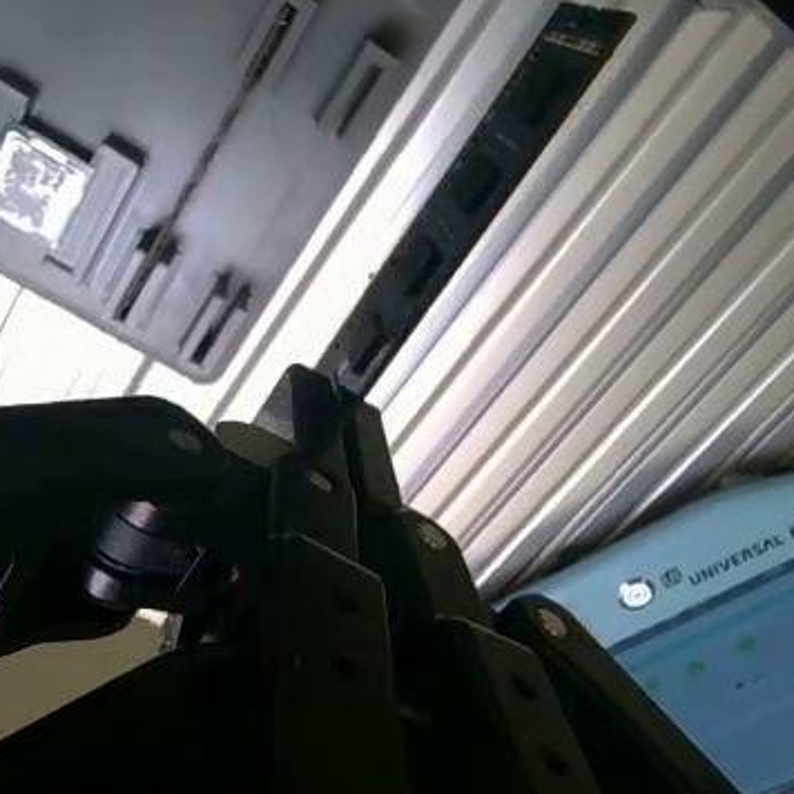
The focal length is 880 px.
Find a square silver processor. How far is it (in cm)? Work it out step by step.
Location: (32, 184)
Opposite edges: (10, 223), (55, 146)
Span in pixels = sqrt((55 - 10)^2 + (223 - 146)^2) = 89 px
Physical span: about 3.5 cm
Distance = focal length * physical span / span in pixels = 880 * 3.5 / 89 = 34.6 cm
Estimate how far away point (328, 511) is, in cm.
11.2
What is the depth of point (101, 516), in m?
0.100
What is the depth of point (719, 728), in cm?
45.1
